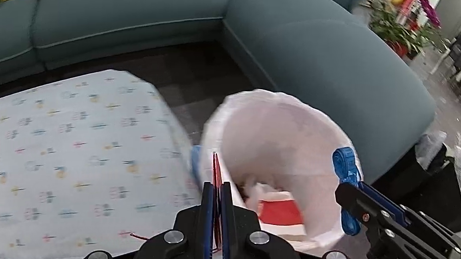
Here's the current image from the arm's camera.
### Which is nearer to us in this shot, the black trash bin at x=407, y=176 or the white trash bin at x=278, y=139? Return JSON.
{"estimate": "white trash bin"}

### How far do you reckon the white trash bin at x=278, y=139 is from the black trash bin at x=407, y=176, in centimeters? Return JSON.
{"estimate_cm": 66.9}

